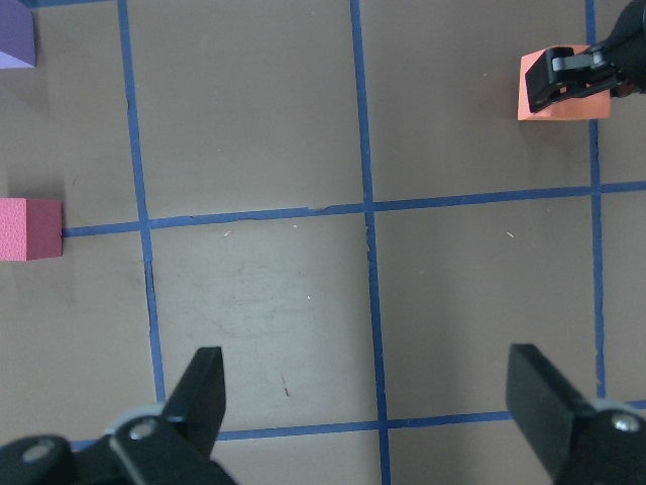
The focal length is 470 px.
Give the 3D distance separating the point at column 602, row 173 and the point at column 26, row 432.
Answer: approximately 685 millimeters
At what distance from the camera does the point at column 273, row 118 appear?
Answer: approximately 495 millimeters
What's the z-distance of the point at column 409, row 82 from the camera?
Answer: approximately 491 millimeters
how far the point at column 180, row 243 from the point at column 326, row 324
Answer: approximately 180 millimeters
Camera-to-point at column 326, row 324 range?
Answer: approximately 510 millimeters
I want to know how far the point at column 602, row 173 is from the camera.
Answer: approximately 496 millimeters
What is the distance between the camera and the point at column 180, row 243?
Answer: approximately 505 millimeters
